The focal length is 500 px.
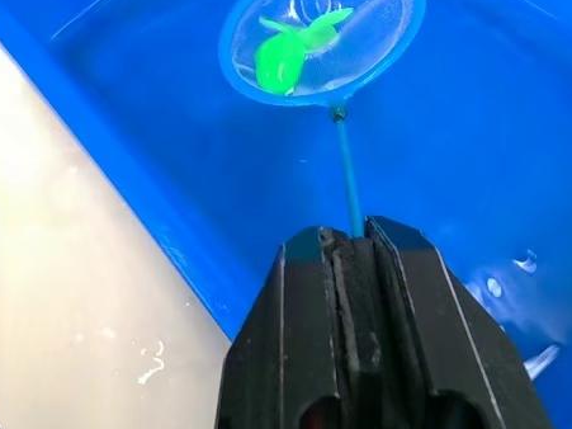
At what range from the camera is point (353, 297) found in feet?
0.223

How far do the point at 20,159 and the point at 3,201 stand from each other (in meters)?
0.022

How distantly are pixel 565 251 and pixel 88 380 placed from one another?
0.613 ft

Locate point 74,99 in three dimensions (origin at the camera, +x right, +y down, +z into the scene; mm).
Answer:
(-74, -40, 176)

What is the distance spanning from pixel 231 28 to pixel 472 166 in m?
0.106

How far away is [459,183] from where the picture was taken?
0.185 m

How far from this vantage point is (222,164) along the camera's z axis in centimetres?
21.1

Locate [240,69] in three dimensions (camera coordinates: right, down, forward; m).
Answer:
(-0.017, -0.054, 0.186)

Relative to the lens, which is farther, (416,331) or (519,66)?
(519,66)

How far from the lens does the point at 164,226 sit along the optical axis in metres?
0.147

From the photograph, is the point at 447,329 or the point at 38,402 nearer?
the point at 447,329

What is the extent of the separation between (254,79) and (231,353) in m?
0.136

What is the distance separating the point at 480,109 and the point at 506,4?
0.178 ft

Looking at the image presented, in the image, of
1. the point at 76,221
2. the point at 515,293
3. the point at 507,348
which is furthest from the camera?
the point at 76,221

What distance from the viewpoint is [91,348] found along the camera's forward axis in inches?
8.10

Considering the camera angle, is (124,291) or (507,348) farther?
(124,291)

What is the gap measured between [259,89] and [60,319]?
129 mm

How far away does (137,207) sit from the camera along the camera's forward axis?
15.1cm

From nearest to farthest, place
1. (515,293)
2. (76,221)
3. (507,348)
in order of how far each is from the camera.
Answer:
1. (507,348)
2. (515,293)
3. (76,221)

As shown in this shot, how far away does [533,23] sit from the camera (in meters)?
0.201

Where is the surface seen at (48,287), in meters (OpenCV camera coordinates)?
(-0.103, 0.032, 0.222)

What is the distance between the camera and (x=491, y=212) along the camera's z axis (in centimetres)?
17.8

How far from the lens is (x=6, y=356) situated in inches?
8.42
